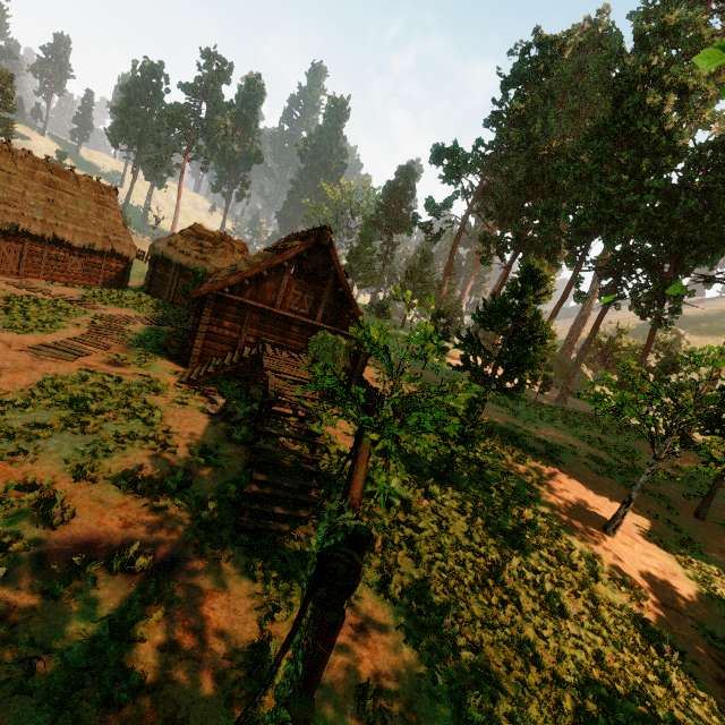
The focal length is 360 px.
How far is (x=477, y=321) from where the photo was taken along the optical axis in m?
17.1

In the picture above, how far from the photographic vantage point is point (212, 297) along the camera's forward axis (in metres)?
15.8

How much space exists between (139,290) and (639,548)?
112 ft

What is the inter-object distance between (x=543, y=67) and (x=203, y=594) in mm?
54167

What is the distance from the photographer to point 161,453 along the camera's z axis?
936cm

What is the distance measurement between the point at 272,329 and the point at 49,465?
10.4 metres

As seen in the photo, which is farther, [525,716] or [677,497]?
[677,497]

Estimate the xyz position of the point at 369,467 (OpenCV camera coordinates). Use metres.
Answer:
(0.24, 3.35, 11.60)

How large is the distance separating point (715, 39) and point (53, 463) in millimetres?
59188

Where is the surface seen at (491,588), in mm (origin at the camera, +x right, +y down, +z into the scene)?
(3004, 5280, 8469)

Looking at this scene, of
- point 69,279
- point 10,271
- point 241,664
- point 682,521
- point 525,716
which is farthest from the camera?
point 69,279

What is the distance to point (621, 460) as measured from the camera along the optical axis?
22.7 m

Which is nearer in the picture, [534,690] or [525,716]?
[525,716]

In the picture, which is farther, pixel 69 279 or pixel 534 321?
pixel 69 279

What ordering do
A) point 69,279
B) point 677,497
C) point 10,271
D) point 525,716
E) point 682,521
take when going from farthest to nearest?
point 69,279, point 10,271, point 677,497, point 682,521, point 525,716

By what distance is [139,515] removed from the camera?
24.4ft

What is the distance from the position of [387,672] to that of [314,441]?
16.1 ft

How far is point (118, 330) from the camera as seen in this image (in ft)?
58.4

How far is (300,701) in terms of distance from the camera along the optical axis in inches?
119

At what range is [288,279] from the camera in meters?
17.1

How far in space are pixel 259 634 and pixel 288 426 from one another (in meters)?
7.14

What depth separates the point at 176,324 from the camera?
74.4 feet

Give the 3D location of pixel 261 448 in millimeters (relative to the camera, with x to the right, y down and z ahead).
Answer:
(-2443, 2061, 8734)
